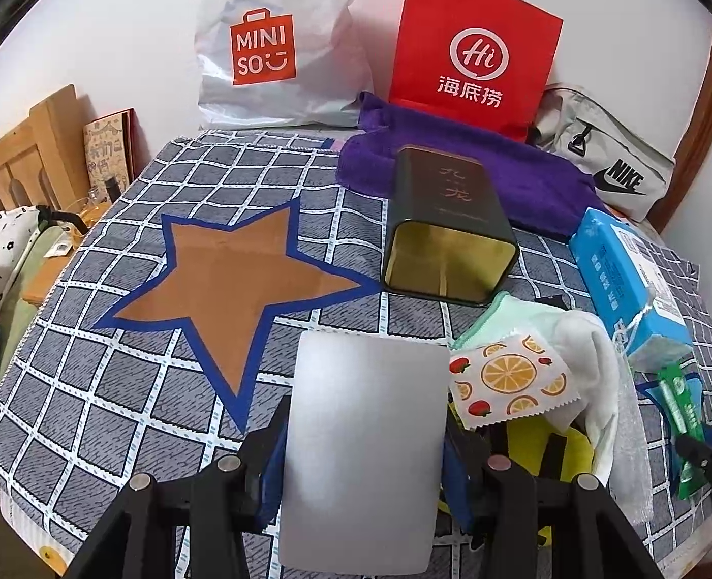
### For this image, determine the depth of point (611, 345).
4.6 inches

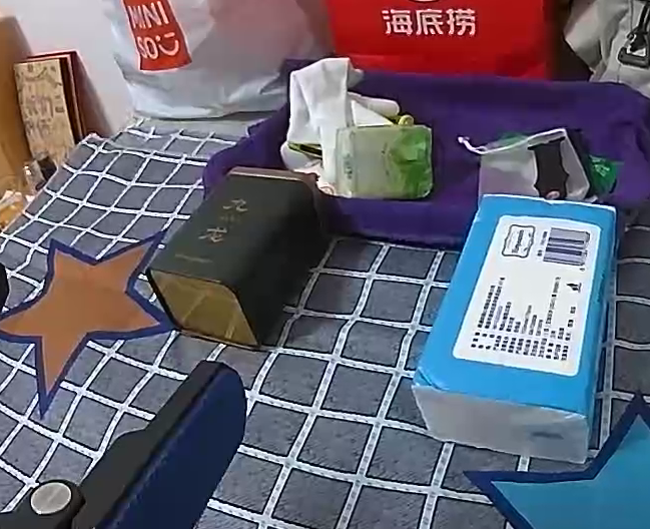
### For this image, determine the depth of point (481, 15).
20.9 inches

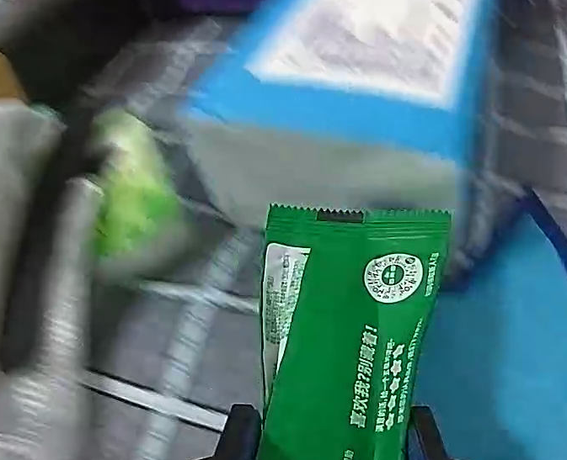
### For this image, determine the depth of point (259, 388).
6.0 inches

